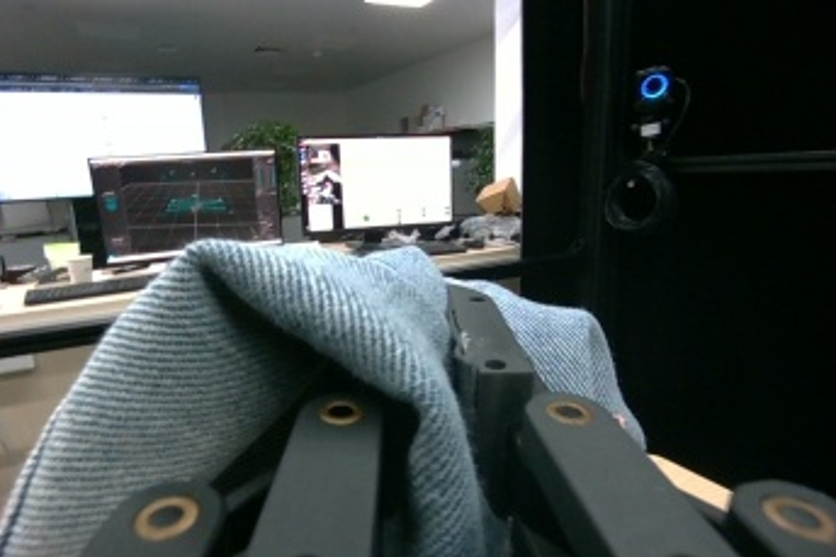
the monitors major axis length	1.9 feet
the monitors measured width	1.1 feet
